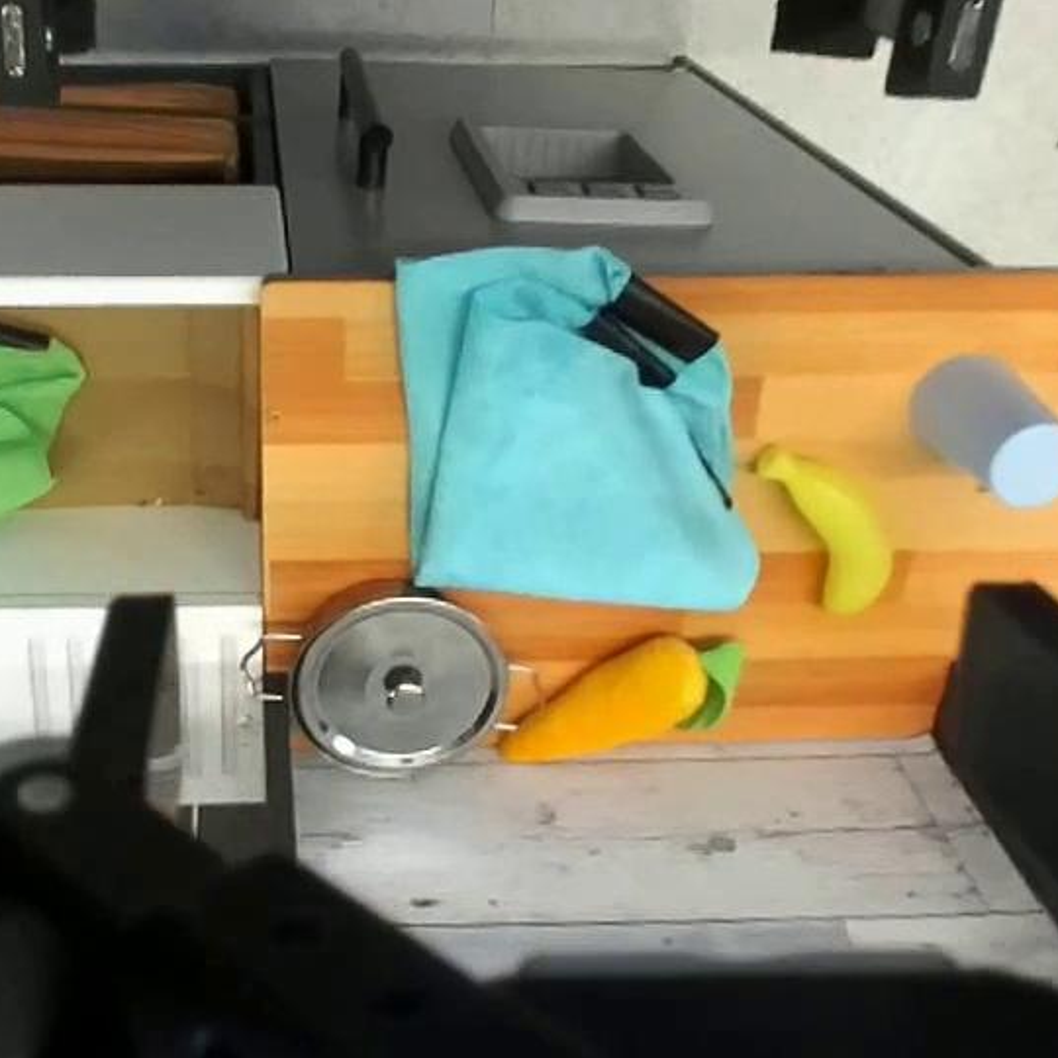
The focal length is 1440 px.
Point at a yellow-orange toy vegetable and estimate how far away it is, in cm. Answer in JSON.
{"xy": [614, 698], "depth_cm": 69.3}
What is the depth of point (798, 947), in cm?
62.8
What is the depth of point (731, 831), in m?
0.69
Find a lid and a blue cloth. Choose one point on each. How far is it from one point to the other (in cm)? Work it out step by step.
Lid: pixel (430, 714), depth ≈ 69.4 cm
Blue cloth: pixel (578, 463), depth ≈ 62.6 cm
Difference across the image ≈ 13.4 cm
Depth difference = 69.4 − 62.6 = 6.8 cm
Distance = √(difference across the image² + depth difference²) = √(13.4² + 6.8²) = 15.0 cm
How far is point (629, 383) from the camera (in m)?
0.60
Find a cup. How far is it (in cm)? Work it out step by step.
Pixel: (998, 428)
Edges: (958, 471), (1034, 394)
Apparent size = √((1034 − 958)² + (471 − 394)²) = 108 px
Actual size ≈ 4.1 cm
Depth = focal length × actual size ÷ apparent size = 1440 × 4.1 ÷ 108 = 54.7 cm
